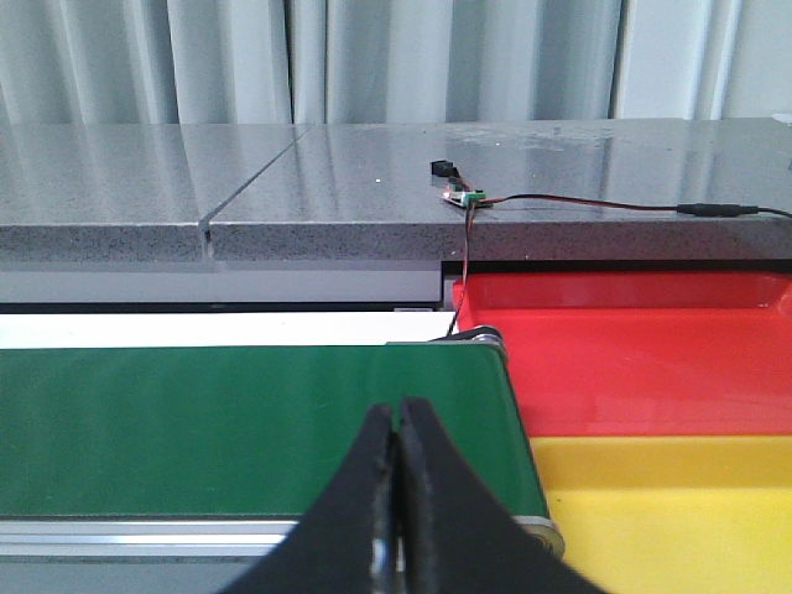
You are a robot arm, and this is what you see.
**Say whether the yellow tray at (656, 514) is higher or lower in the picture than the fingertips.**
In the picture, the yellow tray at (656, 514) appears lower than the fingertips.

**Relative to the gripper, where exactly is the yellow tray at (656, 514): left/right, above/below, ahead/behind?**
That's 146 mm right, 175 mm down and 184 mm forward.

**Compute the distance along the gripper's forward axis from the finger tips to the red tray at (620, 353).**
369 mm in the pointing direction.

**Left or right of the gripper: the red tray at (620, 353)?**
From what I can see, right.

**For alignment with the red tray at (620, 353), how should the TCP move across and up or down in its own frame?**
Aligning the claw with the red tray at (620, 353) in the end effector's frame takes 188 mm right and 167 mm down.

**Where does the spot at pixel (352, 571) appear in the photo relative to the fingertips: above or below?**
The spot at pixel (352, 571) appears below the fingertips in the photo.

